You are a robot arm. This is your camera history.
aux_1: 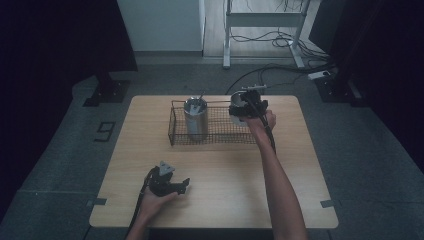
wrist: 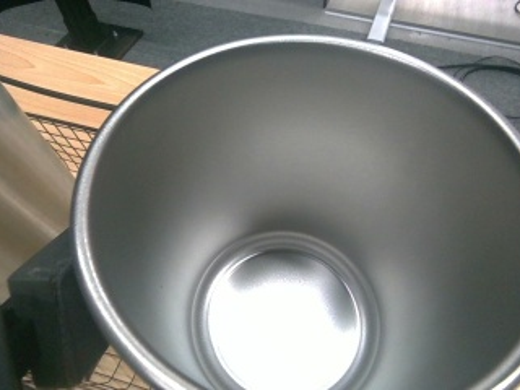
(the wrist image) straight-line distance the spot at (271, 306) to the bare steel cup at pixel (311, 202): 37 mm
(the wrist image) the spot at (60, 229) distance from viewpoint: 193 mm
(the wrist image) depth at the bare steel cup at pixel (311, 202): 118 mm
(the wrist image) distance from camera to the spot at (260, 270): 128 mm
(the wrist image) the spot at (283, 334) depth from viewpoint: 113 mm
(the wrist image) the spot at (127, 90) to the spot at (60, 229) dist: 227 mm
